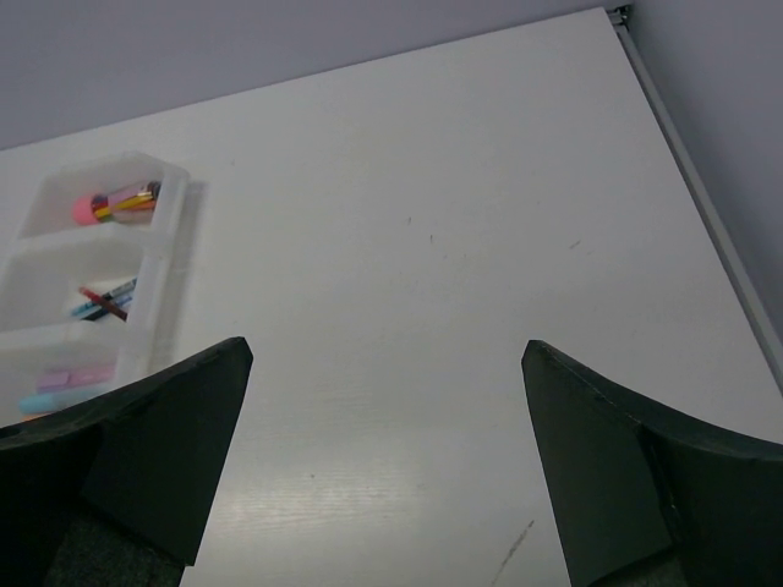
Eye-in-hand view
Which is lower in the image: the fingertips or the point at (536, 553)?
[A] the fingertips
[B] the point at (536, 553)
B
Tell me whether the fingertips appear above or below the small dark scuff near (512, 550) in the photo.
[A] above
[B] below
A
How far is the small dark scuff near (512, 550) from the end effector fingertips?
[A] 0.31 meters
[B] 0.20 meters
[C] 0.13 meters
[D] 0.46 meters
A
